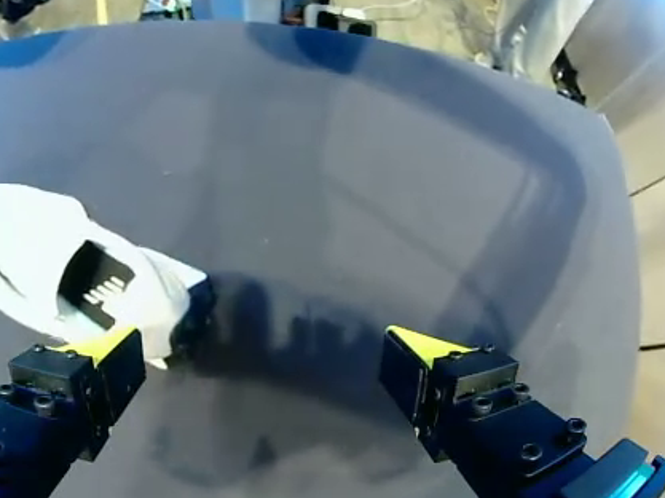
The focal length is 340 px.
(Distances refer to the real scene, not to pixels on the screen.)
**Say how far point (523, 154) is from point (268, 173).**
33.5 centimetres.

**Estimate the distance between the camera and point (236, 82).**
32.5 centimetres.

**How much distance lies between point (428, 305) and point (329, 379), point to point?**
11.5 centimetres.

**What is the range offset of point (523, 154) behind point (428, 305)?**
7.0 centimetres.

**For this image, determine the depth of point (55, 59).**
28.3 centimetres.

**Measure the straight-line distance from point (236, 82) to point (55, 59).**
27.7 centimetres.

